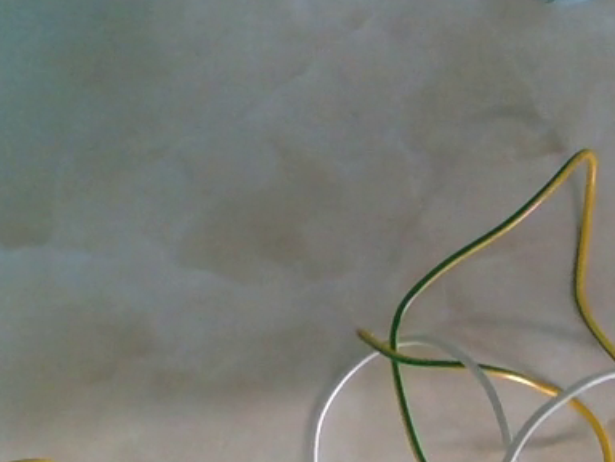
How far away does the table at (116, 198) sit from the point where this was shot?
12.9 cm

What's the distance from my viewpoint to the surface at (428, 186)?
13.5 cm

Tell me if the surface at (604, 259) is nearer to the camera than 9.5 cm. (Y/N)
N

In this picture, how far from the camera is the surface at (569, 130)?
13.8 cm

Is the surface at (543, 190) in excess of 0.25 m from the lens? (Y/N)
N

